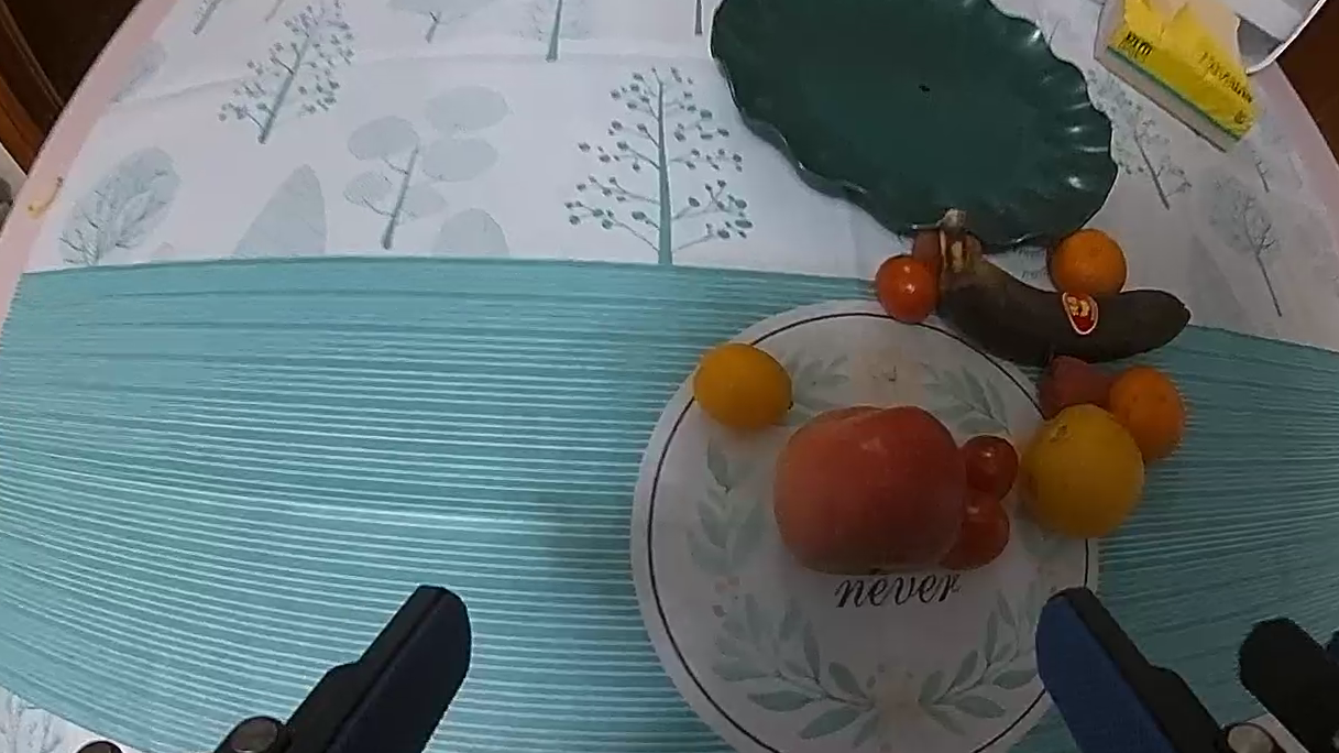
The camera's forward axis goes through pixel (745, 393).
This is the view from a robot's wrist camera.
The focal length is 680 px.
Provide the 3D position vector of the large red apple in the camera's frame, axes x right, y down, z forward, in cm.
3.7, 2.4, 20.2
